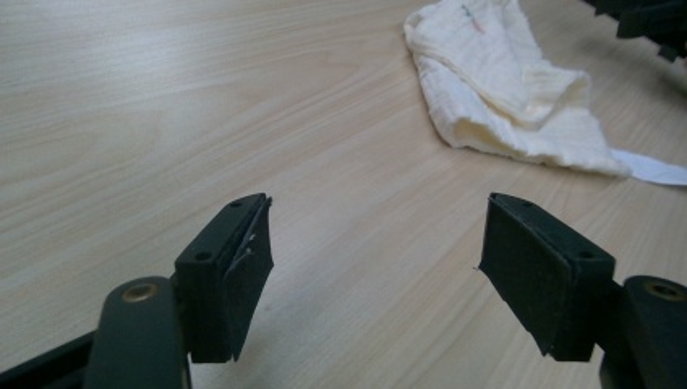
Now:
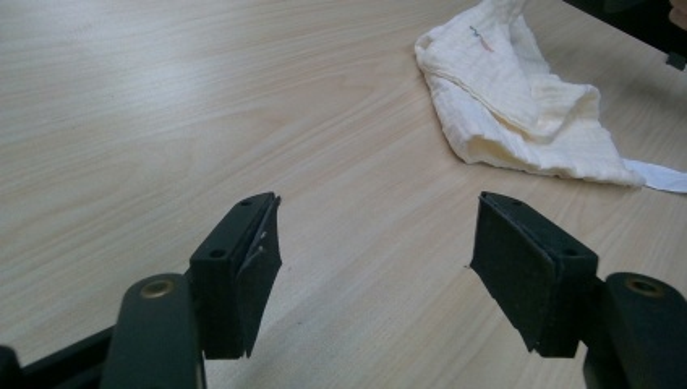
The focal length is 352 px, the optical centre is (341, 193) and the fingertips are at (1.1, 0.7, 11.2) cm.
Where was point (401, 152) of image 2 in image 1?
[385, 133]
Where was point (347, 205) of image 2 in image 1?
[325, 186]
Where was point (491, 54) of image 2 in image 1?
[483, 35]
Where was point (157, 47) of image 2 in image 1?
[127, 12]
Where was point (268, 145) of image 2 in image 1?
[243, 120]
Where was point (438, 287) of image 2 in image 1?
[416, 274]
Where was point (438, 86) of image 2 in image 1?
[426, 67]
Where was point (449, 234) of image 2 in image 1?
[431, 219]
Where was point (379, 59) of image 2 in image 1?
[367, 36]
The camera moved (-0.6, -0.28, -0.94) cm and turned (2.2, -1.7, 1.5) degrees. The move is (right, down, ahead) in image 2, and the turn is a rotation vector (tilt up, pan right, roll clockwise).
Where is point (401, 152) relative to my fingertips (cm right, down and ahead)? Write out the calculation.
In image 1: (385, 133)
Lens distortion: small
Without the rotation = (385, 133) rotated by (-2.2, 1.7, -1.5) degrees = (394, 145)
Disparity in x = 394 - 401 = -7 px, too small to triangulate
Depth by eye ≈ 21.8 cm
Right of the camera = (x - centre x) × depth / focal length = (401 - 341) × 21.8 / 352 = 3.7 cm
Down from the camera = (y - centre y) × depth / focal length = (152 - 193) × 21.8 / 352 = -2.5 cm
From the fingertips = (right, down, depth) - fingertips = (3.7, -2.5, 21.8) - (1.1, 0.7, 11.2) = (2.6, -3.2, 10.6) cm
Between the fingers? no
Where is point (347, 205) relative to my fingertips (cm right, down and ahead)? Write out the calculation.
In image 1: (325, 186)
Lens distortion: small
Without the rotation = (325, 186) rotated by (-2.2, 1.7, -1.5) degrees = (335, 200)
Disparity in x = 335 - 347 = -12 px
Pixels from centre = 335 - 341 = -6 px
Depth = (focal length × move right - pixels from centre × move ahead) / disparity = (352 × (-0.6) - (-6) × (-0.94)) / (-12) = (-211.2 - 5.64) / (-12) = -216.84 / (-12) = 18.1 cm
Right of the camera = (x - centre x) × depth / focal length = (347 - 341) × 18.1 / 352 = 0.3 cm
Down from the camera = (y - centre y) × depth / focal length = (205 - 193) × 18.1 / 352 = 0.6 cm
From the fingertips = (right, down, depth) - fingertips = (0.3, 0.6, 18.1) - (1.1, 0.7, 11.2) = (-0.8, -0.1, 6.9) cm
Between the fingers? no
